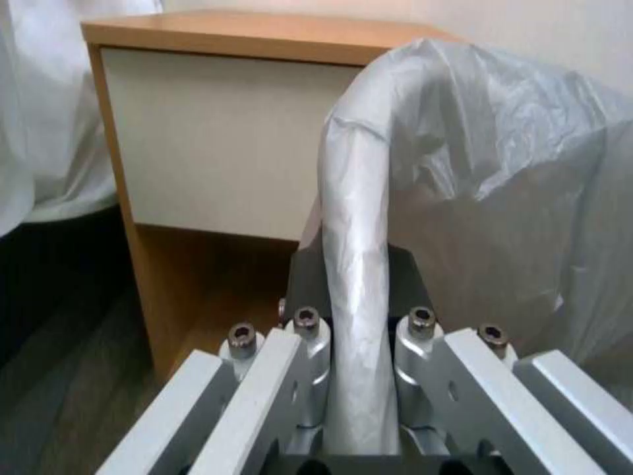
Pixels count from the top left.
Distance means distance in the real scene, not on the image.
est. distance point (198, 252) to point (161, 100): 29.0 centimetres
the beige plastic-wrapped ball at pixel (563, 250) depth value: No beige plastic-wrapped ball in view
